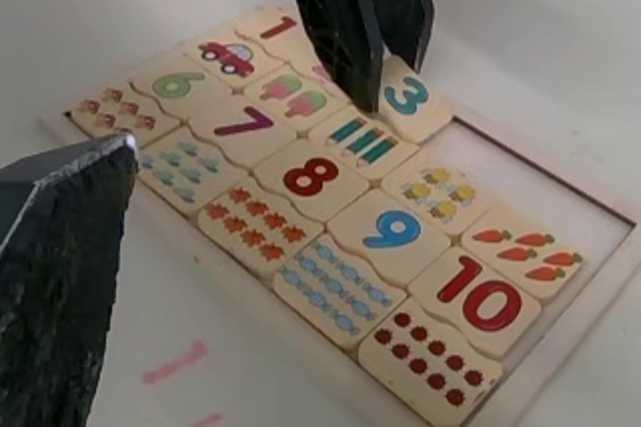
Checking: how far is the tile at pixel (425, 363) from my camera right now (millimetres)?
231

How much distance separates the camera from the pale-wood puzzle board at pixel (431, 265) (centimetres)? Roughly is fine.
26

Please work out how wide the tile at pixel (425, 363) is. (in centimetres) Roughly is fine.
4

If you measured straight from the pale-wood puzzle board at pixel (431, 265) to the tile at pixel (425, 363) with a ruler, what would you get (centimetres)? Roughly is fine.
4

